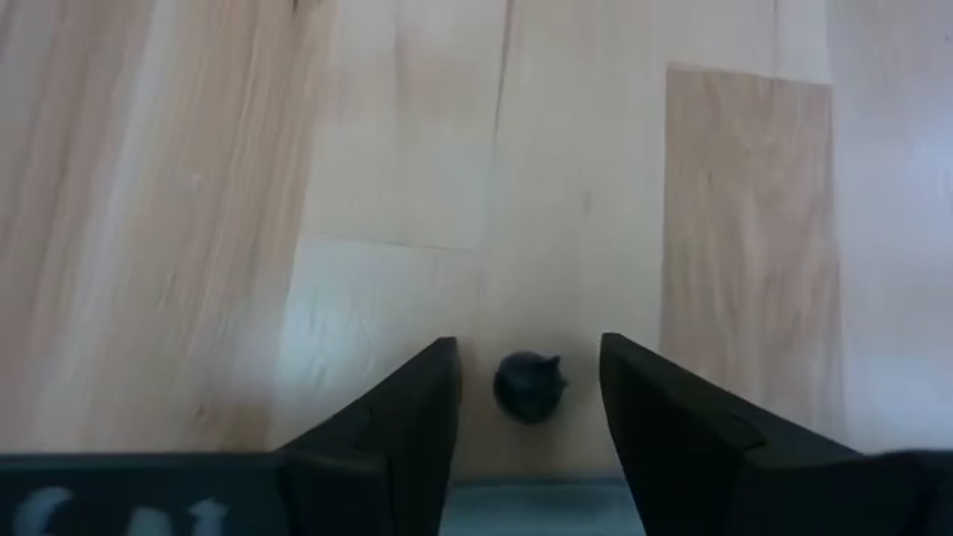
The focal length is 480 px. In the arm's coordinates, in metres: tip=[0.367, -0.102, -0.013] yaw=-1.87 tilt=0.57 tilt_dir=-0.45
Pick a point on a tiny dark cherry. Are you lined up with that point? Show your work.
Tiny dark cherry: at (529, 386)
Where the gripper would land: (526, 356)
Offset right in the picture ≈ 0.000 m
Offset up in the picture ≈ -0.006 m
Picture right, in the arm's axes = (cos(yaw), sin(yaw)) = (cos(-1.87), sin(-1.87)) = (-0.295, -0.956)
Picture up, in the arm's axes = (-sin(yaw), cos(yaw)) = (0.956, -0.295)
Move = offset right × picture right + offset up × picture up = 0.000 × (-0.295, -0.956) + (-0.006) × (0.956, -0.295) = (-0.006, 0.002) m
Target = tip + move = (0.367, -0.102) + (-0.006, 0.002) = (0.361, -0.100) m
Length of the move = √((-0.006)² + 0.002²) = 0.006 m
Lined up (within 0.02 m)? 0.006 < 0.02, so yes
